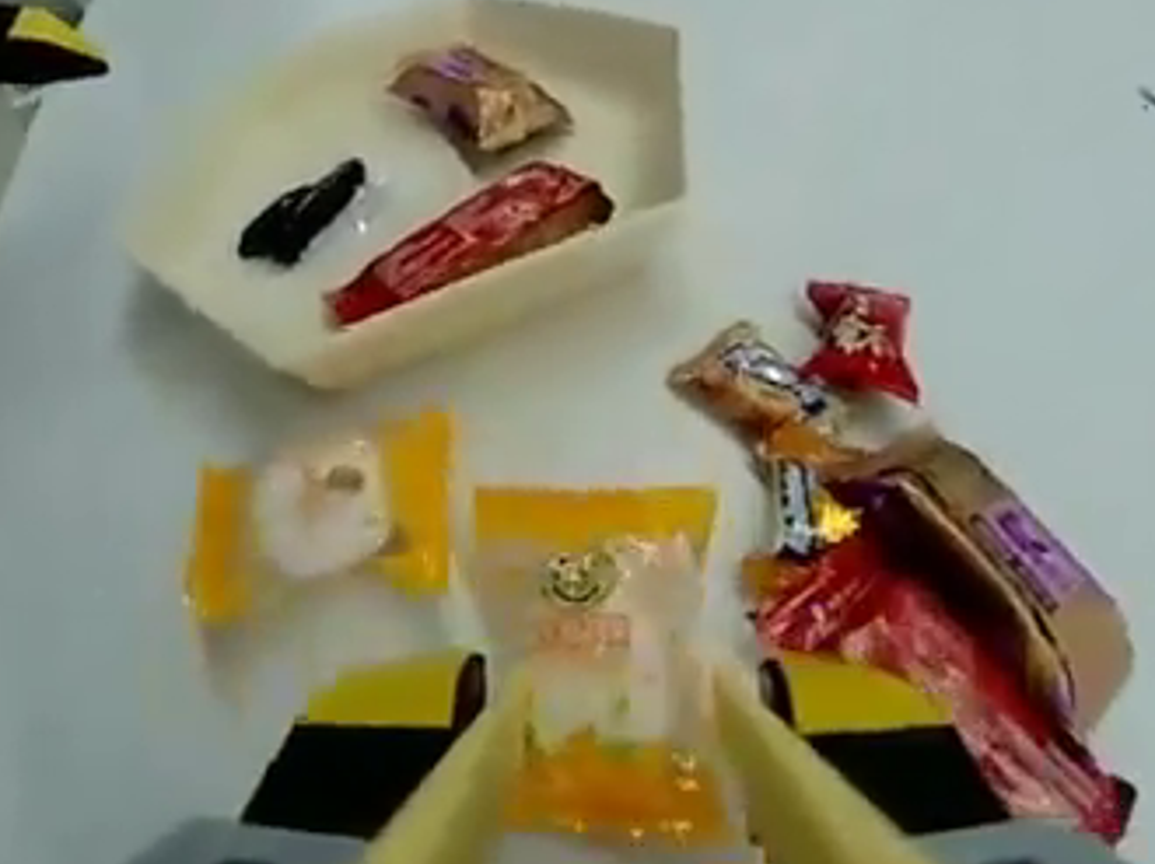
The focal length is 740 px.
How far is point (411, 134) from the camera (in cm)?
28.2
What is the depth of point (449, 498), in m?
0.17
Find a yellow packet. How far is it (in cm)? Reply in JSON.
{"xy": [330, 505], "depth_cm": 15.5}
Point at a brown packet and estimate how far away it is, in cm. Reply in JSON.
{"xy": [960, 505], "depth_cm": 14.4}
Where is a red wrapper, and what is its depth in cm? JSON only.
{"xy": [540, 204], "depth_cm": 22.2}
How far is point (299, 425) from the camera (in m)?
0.19
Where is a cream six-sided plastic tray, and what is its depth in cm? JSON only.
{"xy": [320, 103], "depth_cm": 29.6}
